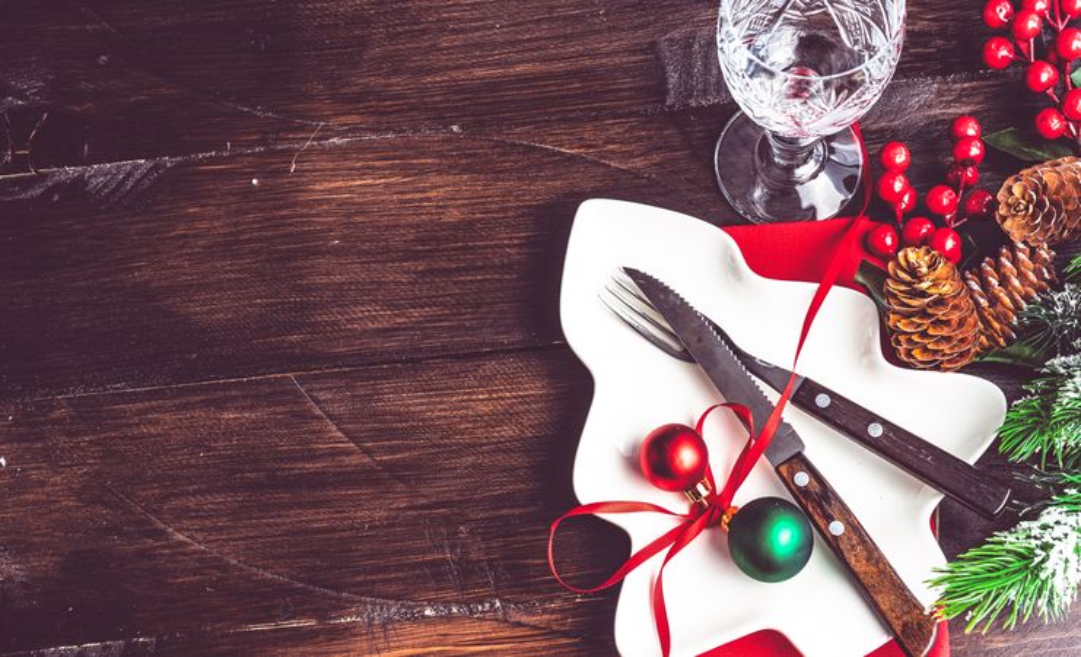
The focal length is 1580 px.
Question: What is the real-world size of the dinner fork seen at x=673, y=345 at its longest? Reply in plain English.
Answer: 210 mm or so.

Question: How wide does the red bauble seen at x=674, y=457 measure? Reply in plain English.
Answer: It's about 28 mm across.

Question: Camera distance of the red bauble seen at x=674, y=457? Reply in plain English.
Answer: It's roughly 657 mm from the lens.

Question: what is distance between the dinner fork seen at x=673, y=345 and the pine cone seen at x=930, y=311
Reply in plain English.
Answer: Just about 113 mm.

